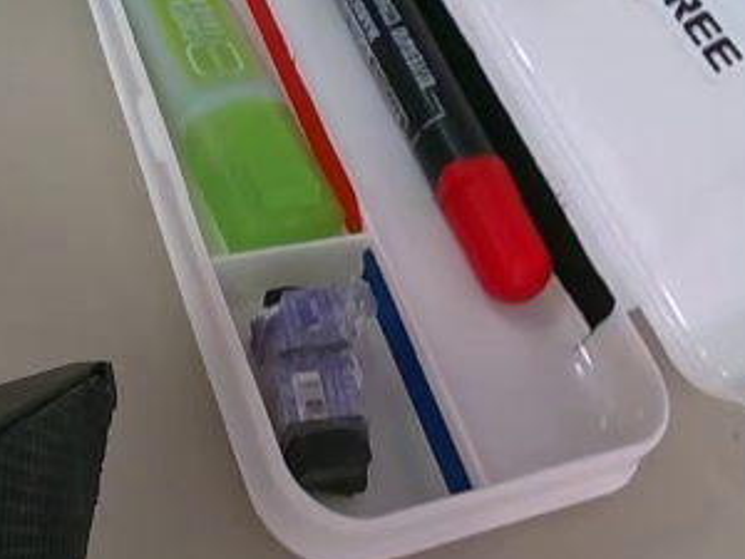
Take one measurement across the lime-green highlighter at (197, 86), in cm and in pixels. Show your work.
Physical size ≈ 2.6 cm
Edge pixels: (159, 106), (257, 57)
Apparent size = √((257 - 159)² + (106 - 57)²) = 110 px
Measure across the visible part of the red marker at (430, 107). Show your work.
Physical size ≈ 1.7 cm
Edge pixels: (398, 124), (460, 92)
Apparent size = √((460 - 398)² + (124 - 92)²) = 70 px
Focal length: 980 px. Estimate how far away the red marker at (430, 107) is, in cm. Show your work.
Depth = focal length · physical size / apparent size = 980 · 1.7 / 70 = 23.8 cm
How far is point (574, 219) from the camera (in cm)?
23.2
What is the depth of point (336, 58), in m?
0.262
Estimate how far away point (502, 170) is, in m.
0.229
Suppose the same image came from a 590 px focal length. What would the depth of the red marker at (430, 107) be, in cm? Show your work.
Depth = focal length · physical size / apparent size = 590 · 1.7 / 70 = 14.3 cm
